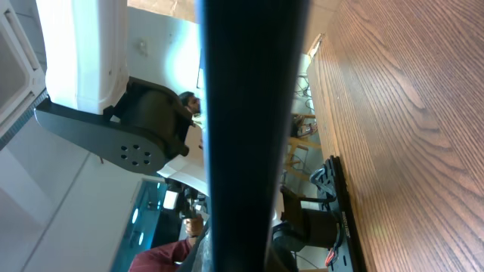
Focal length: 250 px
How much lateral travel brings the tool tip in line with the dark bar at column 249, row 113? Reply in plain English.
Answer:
Approximately 0.2 cm right.
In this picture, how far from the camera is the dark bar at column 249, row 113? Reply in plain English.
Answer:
It's roughly 4.5 cm from the lens.
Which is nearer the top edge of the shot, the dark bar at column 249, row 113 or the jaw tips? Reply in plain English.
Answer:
The dark bar at column 249, row 113 is nearer the top of the shot than the jaw tips.
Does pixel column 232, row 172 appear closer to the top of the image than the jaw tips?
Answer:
Yes.
